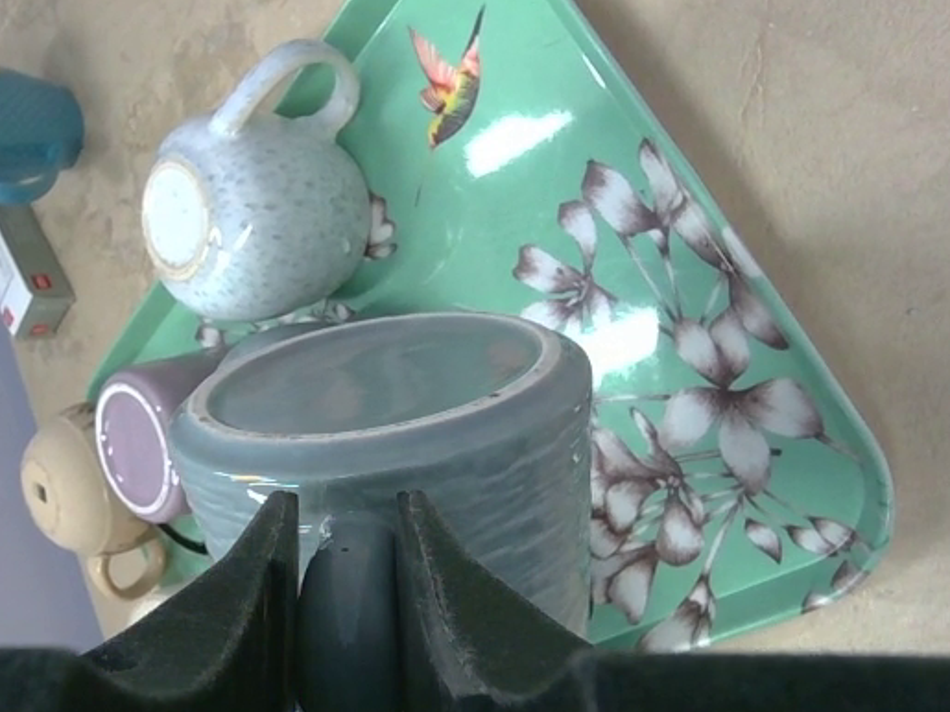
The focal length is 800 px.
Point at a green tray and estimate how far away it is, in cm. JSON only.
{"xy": [742, 482], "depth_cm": 29.4}
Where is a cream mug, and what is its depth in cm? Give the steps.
Pixel: (253, 196)
Opposite edges: (244, 78), (265, 317)
Size in pixels = √((265 - 244)² + (317 - 78)²) = 240 px
Actual size ≈ 10.0 cm
Distance from the camera = focal length × actual size / size in pixels = 800 × 10.0 / 240 = 33.3 cm
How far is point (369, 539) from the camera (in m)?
0.121
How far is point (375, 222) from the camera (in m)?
0.387
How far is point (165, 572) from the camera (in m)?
0.572
